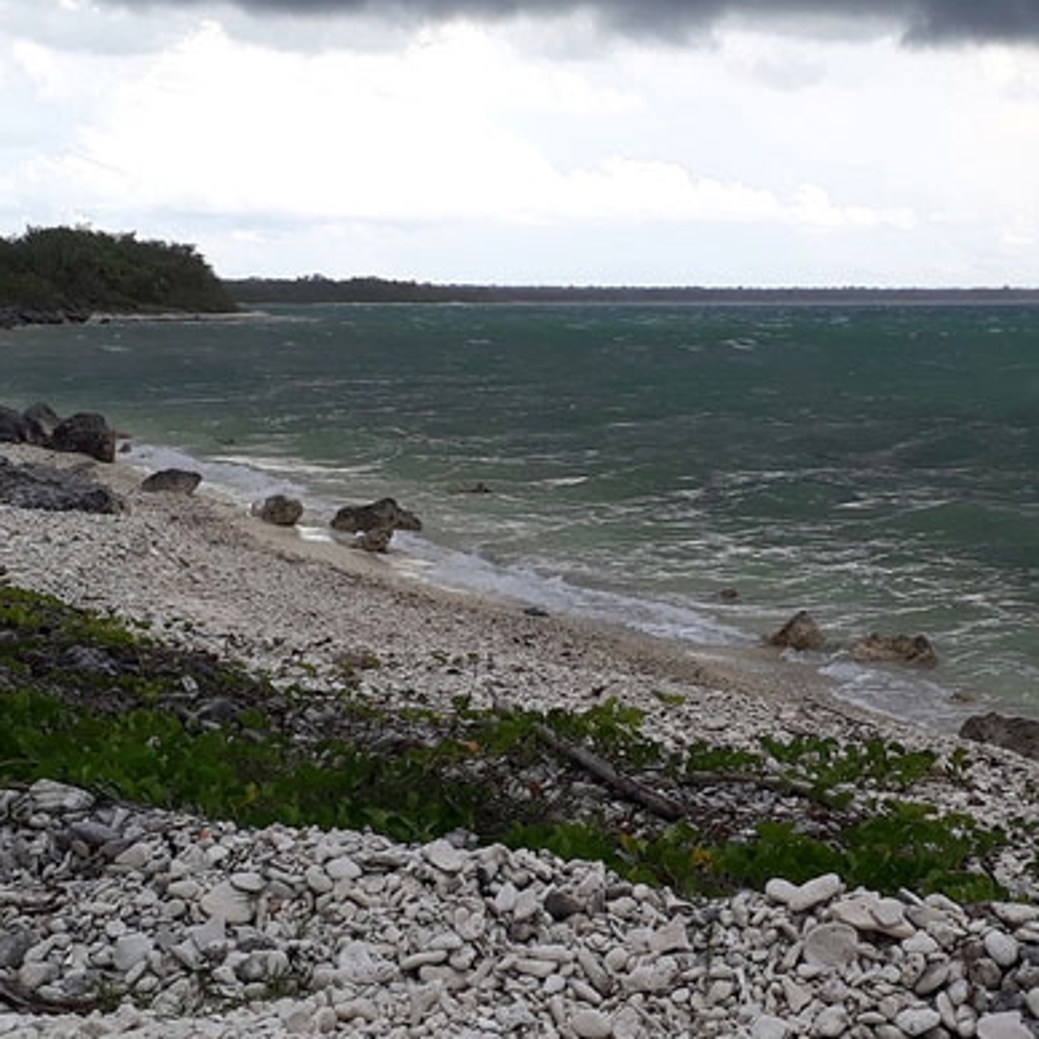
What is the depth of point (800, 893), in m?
7.023
